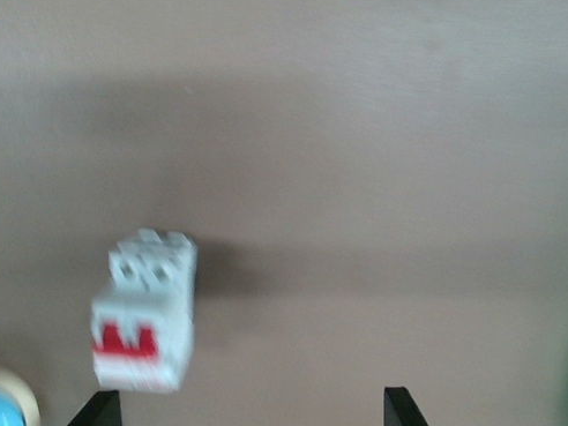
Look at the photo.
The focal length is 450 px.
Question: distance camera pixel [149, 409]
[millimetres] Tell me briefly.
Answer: In this image, the depth of pixel [149, 409] is roughly 306 millimetres.

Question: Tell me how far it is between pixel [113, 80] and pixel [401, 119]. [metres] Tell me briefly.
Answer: Straight-line distance, pixel [113, 80] to pixel [401, 119]: 0.160 metres.

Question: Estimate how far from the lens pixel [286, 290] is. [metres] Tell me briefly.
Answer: The z-distance from the camera to pixel [286, 290] is 0.279 metres.

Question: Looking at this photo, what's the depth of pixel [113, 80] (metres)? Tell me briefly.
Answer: The camera is separated from pixel [113, 80] by 0.247 metres.

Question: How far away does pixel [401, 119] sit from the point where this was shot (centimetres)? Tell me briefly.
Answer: Looking through the camera, pixel [401, 119] is about 25.0 centimetres away.

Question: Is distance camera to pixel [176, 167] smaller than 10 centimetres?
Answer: no

